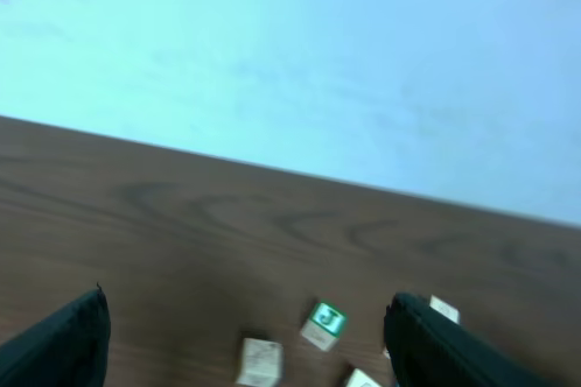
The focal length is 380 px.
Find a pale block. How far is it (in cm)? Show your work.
Location: (258, 358)
Edge pixels: (241, 360), (281, 368)
Size in the image = √((281 - 241)² + (368 - 360)²) = 41 px
True size ≈ 3.5 cm
Depth = focal length × true size / size in the image = 380 × 3.5 / 41 = 32.4 cm
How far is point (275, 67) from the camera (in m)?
0.458
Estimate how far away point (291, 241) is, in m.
0.470
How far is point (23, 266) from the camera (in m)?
0.372
